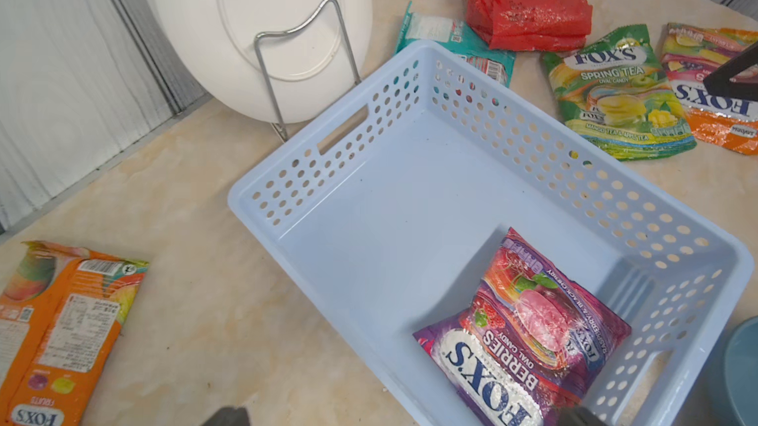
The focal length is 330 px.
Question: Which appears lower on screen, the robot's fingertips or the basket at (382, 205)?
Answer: The robot's fingertips

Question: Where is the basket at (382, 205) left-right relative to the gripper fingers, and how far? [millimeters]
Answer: 9 mm to the left

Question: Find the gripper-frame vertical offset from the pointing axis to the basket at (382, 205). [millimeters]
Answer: 51 mm down

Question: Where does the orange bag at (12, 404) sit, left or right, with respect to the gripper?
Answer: Left

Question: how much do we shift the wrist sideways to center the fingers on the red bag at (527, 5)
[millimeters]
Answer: 160 mm to the right

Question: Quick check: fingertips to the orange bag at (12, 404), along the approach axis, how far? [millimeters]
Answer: 120 mm

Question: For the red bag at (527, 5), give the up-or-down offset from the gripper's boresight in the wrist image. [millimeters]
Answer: 129 mm up

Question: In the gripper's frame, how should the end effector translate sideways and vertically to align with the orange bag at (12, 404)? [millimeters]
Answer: 314 mm to the left, then 158 mm down

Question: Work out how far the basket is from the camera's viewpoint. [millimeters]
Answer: 349 mm

